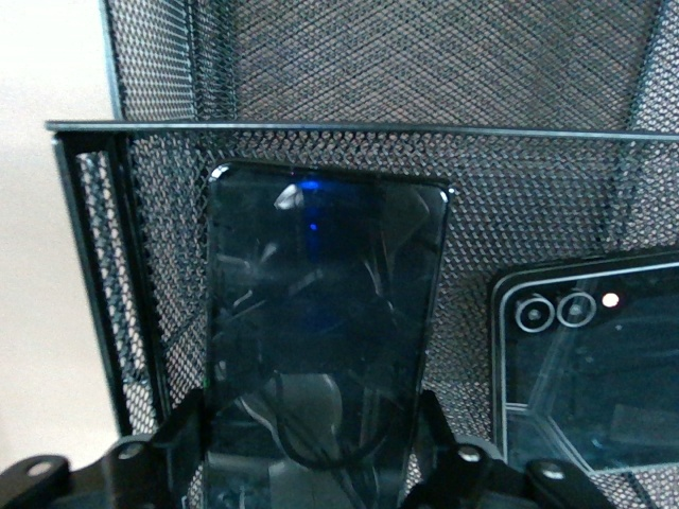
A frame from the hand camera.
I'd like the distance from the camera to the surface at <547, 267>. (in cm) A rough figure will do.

13

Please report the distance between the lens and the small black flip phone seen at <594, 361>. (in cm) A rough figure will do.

13

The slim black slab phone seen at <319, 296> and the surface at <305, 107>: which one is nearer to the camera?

slim black slab phone seen at <319, 296>

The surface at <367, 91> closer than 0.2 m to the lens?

No

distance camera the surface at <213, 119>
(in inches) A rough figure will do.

8

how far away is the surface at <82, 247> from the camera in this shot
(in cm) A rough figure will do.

11

